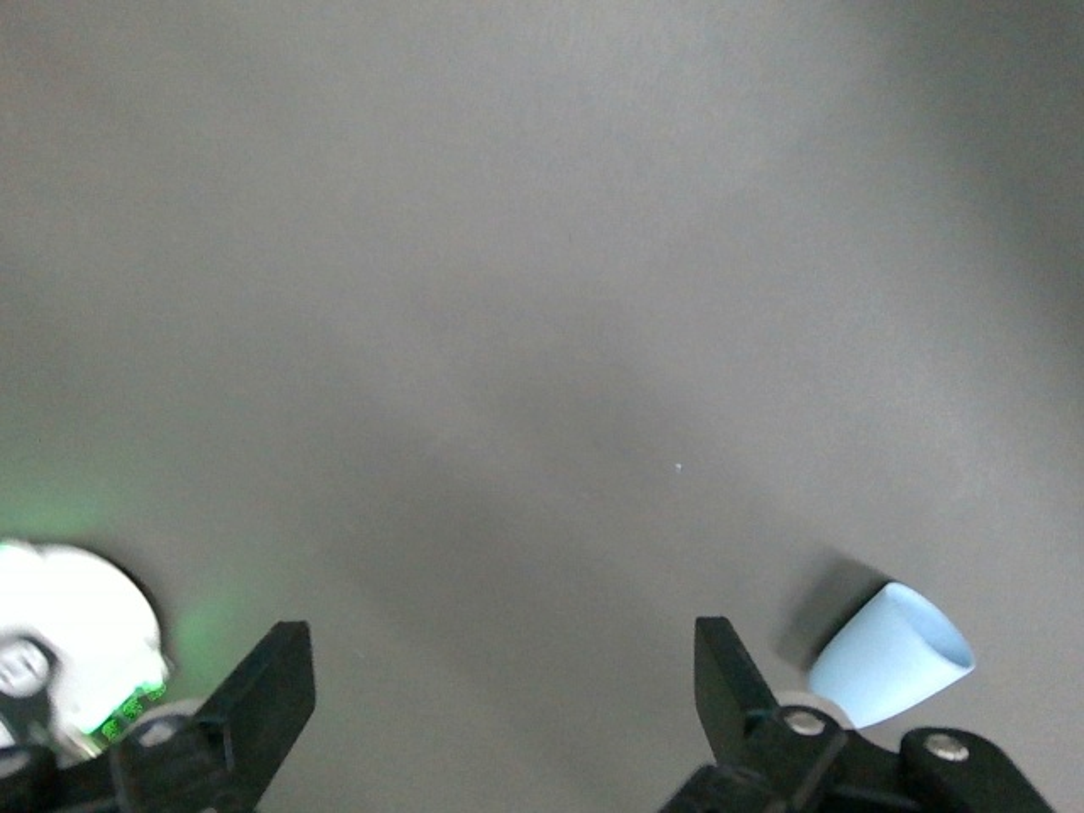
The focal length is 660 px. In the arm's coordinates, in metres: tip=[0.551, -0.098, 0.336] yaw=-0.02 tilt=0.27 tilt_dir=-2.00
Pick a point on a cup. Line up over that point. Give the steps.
Cup: at (898, 652)
Going straight down, the gripper lands at: (583, 345)
Error right in the image ~ 0.241 m
Error up in the image ~ -0.225 m
Image right, in the arm's axes = (cos(yaw), sin(yaw)) = (cos(-0.02), sin(-0.02)) = (1.000, -0.020)
Image up, in the arm's axes = (-sin(yaw), cos(yaw)) = (0.020, 1.000)
Move = error right * image right + error up * image up = 0.241 * (1.000, -0.020) + (-0.225) * (0.020, 1.000) = (0.236, -0.230) m
New position = tip + move = (0.551, -0.098) + (0.236, -0.230) = (0.787, -0.328) m
Length of the move = sqrt(0.236**2 + (-0.230)**2) = 0.330 m
Lined up to begin with (within 0.02 m)? 0.330 >= 0.02, so no
